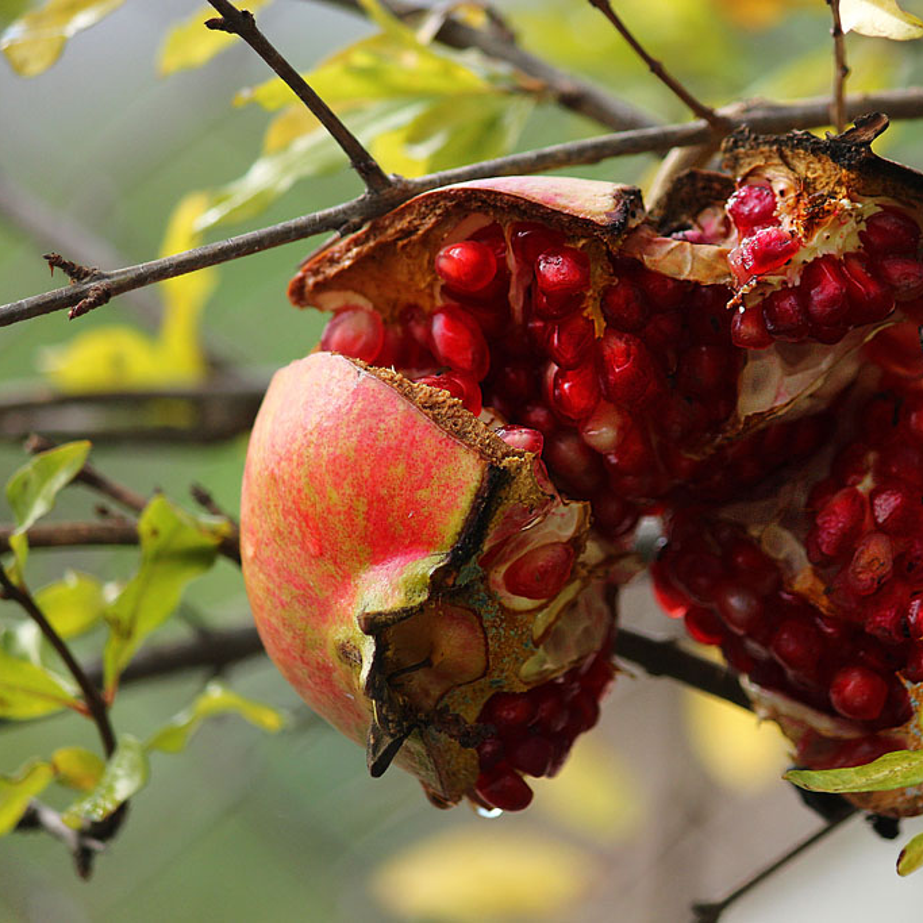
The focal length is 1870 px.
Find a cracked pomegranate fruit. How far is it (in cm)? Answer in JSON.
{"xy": [622, 420], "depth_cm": 23.7}
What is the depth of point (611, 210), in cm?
22.6
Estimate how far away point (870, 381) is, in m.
0.251
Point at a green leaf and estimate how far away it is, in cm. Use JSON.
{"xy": [157, 579], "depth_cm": 27.0}
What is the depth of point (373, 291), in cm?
24.3
